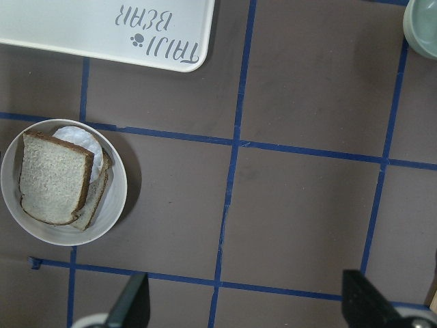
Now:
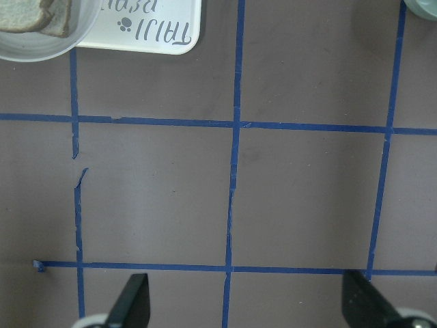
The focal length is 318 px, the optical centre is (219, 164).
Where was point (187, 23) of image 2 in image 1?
[196, 43]
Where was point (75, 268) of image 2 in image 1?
[68, 269]
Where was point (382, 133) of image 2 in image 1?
[378, 163]
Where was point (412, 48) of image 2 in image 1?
[412, 84]
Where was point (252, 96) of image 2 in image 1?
[253, 116]
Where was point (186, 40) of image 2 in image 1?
[193, 59]
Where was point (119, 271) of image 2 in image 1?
[110, 275]
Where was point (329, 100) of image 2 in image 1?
[327, 126]
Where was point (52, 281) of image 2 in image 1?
[45, 279]
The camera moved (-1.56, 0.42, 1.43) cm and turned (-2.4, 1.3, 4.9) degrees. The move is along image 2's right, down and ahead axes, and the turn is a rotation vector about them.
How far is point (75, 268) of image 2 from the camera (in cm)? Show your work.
Same point in image 1: (68, 269)
Lens distortion: small
With the camera's turn undone = (68, 269) rotated by (2.4, -1.3, -4.9) degrees = (70, 268)
Parallax in x = 70 - 75 = -5 px, too small to triangulate
Depth by eye ≈ 51.9 cm
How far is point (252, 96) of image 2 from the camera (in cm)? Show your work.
Same point in image 1: (253, 116)
Lens distortion: small
With the camera's turn undone = (253, 116) rotated by (2.4, -1.3, -4.9) degrees = (241, 100)
Parallax in x = 241 - 252 = -11 px
Pixels from centre = 241 - 219 = 22 px
Depth = (focal length × move right - pixels from centre × move ahead) / parallax = (318 × (-1.56) - 22 × 1.43) / (-11) = (-496.08 - 31.46) / (-11) = -527.54 / (-11) = 48.0 cm
